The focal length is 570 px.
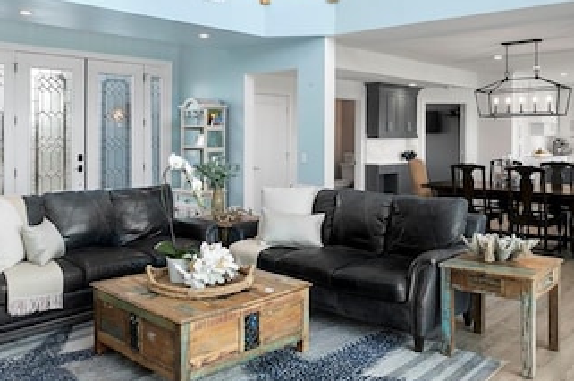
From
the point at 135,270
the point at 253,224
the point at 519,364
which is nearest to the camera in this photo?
the point at 519,364

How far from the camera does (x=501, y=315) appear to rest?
4421 mm

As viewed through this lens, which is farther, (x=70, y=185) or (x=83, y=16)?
(x=70, y=185)

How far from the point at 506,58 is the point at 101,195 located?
570 centimetres

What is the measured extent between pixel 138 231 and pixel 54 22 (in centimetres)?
236

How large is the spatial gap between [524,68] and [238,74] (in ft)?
15.8

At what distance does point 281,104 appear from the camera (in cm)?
842

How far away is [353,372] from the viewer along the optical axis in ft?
11.2

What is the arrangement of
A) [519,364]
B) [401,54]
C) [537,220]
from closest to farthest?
[519,364]
[537,220]
[401,54]

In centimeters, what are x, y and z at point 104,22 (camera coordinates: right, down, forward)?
(-177, -166, 560)

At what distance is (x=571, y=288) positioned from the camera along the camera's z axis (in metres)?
5.08

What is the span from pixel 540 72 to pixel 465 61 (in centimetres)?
151

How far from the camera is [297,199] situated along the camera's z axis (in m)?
4.91

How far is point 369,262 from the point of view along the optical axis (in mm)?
4156

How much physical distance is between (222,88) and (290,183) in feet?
5.57

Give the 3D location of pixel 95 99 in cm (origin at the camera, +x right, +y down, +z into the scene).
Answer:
(-264, -130, 807)

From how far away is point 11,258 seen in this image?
405cm

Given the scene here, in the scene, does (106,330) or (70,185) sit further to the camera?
(70,185)

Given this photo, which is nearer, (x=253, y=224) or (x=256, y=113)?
(x=253, y=224)

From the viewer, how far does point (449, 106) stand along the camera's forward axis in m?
11.0

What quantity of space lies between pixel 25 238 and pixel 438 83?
22.2 feet

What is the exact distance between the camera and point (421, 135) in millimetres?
10380

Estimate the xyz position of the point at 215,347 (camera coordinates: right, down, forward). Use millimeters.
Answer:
(-367, 816, 3160)
